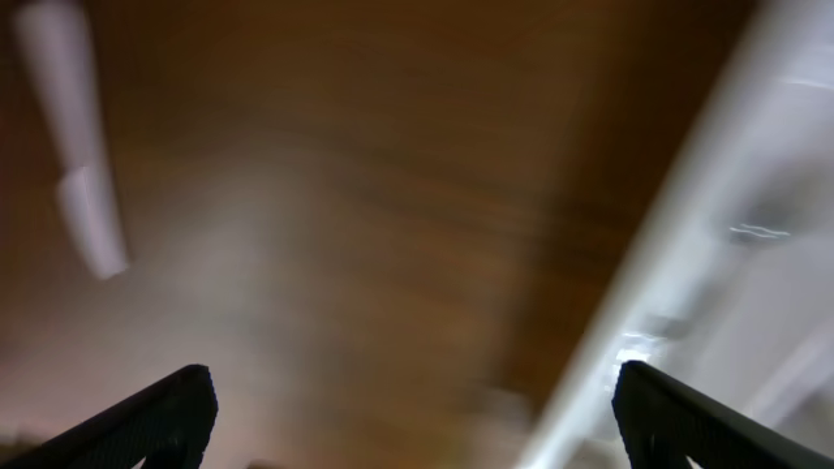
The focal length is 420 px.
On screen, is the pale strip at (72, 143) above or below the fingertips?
Above
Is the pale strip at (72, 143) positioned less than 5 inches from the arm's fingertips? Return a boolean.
False
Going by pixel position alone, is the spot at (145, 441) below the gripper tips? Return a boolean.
True
